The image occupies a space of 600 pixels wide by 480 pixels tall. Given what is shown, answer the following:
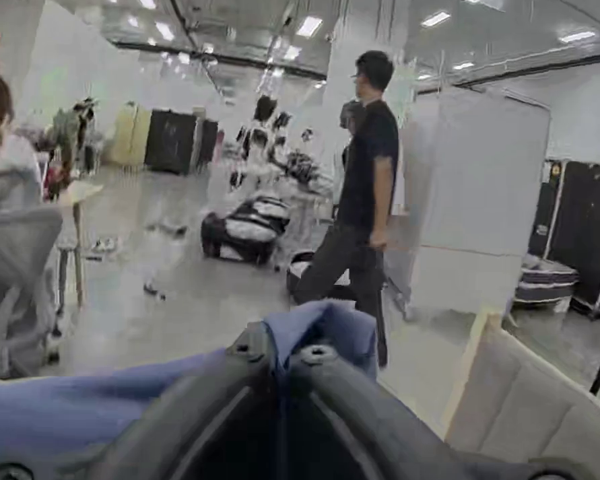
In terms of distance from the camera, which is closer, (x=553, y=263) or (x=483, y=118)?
(x=483, y=118)

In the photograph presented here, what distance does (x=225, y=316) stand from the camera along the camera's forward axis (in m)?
2.442

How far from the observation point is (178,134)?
646.7cm

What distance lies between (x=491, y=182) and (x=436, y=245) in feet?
2.096

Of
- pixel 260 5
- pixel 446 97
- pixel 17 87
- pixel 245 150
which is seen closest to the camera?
pixel 446 97

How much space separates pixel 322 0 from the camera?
19.623 feet

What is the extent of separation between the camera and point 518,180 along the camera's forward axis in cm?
264.0

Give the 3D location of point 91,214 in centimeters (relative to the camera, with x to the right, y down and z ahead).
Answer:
(-234.5, -20.7, 392.7)

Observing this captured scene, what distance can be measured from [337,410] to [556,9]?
336.78 inches

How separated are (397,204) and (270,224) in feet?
4.183

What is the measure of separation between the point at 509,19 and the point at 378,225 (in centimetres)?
659.4

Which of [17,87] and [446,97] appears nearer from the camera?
[446,97]

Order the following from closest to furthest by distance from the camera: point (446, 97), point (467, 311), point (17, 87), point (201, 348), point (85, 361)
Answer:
point (85, 361), point (201, 348), point (446, 97), point (467, 311), point (17, 87)

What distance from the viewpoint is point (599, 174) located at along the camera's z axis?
294.0cm

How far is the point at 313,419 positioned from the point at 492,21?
7767 mm

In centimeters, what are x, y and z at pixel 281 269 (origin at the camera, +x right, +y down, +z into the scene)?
(-17.0, 27.4, 351.1)

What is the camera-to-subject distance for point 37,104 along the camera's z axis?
5.083 m

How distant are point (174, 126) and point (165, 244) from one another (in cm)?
366.5

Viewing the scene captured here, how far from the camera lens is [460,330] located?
2.747 meters

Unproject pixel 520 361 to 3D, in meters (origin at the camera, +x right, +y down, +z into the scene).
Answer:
(0.461, 0.277, 0.717)

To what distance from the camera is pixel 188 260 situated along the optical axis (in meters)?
3.294

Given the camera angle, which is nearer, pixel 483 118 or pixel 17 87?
pixel 483 118

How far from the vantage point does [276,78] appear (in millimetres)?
6742
